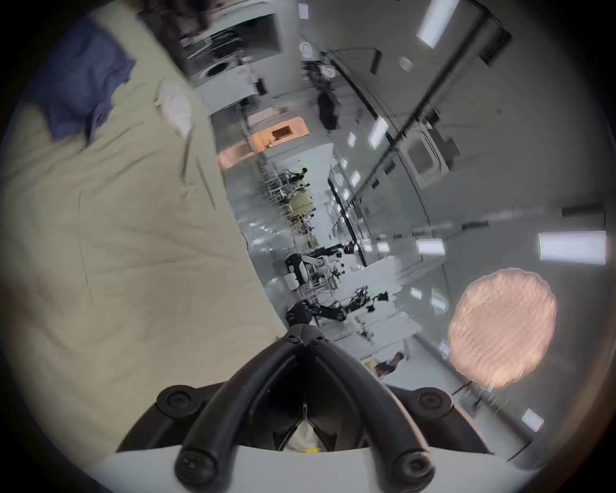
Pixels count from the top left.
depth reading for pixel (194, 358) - 30.1 centimetres.
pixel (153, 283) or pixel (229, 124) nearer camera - Pixel (153, 283).
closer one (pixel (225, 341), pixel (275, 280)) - Pixel (225, 341).
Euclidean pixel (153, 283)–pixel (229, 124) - 475.3 centimetres.
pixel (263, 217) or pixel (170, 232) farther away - Pixel (263, 217).
